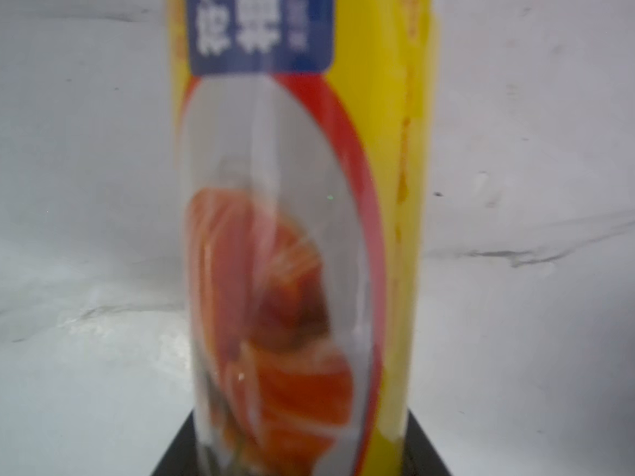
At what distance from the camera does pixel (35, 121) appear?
The distance between the lens and pixel (35, 121) is 11.4 cm.
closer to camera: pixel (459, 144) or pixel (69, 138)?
Checking pixel (459, 144) against pixel (69, 138), the one with less depth is pixel (69, 138).
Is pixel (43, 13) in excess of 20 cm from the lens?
No.
